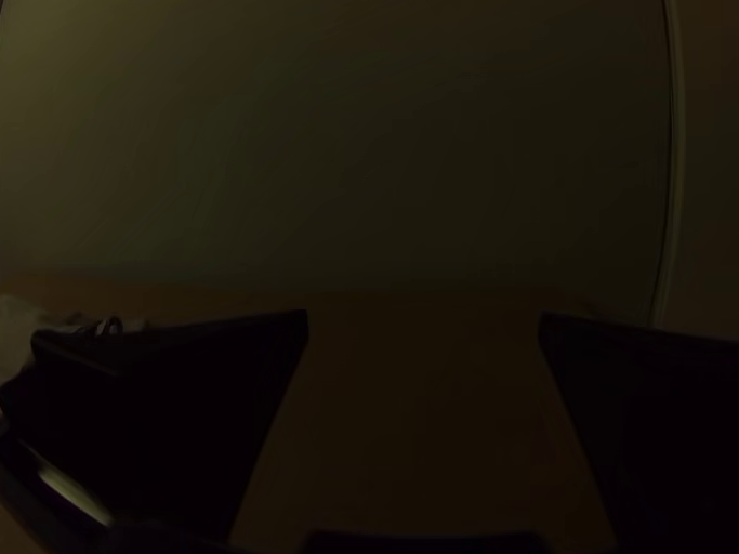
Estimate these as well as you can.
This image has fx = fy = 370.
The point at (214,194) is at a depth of 58.2 centimeters.
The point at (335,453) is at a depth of 25.6 centimeters.
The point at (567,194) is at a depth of 54.4 centimeters.
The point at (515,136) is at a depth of 52.0 centimeters.
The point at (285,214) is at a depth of 58.4 centimeters.
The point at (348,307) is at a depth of 51.3 centimeters.
